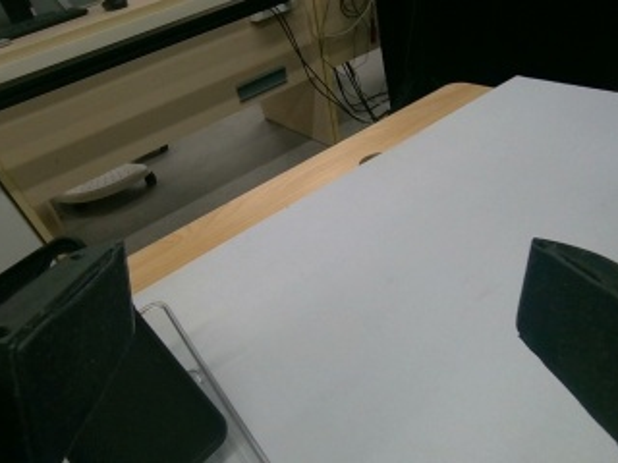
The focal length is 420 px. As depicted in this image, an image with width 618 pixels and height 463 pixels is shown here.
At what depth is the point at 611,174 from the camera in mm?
408

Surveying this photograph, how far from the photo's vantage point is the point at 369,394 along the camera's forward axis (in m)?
0.279

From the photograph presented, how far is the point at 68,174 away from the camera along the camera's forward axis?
1.260 meters

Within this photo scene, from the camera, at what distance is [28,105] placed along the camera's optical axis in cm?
111.3

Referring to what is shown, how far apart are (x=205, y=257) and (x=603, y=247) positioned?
342mm

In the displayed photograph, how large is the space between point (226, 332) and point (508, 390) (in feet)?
0.668

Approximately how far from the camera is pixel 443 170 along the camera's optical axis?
1.509 ft

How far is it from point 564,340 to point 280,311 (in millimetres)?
276

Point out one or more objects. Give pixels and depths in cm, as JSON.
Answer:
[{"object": "phone", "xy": [159, 413], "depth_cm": 25.0}]

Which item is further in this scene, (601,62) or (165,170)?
(165,170)

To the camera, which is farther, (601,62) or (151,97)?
(151,97)

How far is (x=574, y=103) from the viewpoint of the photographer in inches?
20.38

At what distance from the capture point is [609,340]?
7.4cm

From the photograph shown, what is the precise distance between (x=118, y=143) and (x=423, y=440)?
132.9 centimetres

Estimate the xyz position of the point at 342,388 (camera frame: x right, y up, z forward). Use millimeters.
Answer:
(22, -106, 285)

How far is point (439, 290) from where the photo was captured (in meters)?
0.335

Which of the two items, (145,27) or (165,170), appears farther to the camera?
(165,170)

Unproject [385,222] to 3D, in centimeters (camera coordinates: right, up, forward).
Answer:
(7.2, 0.8, 40.9)
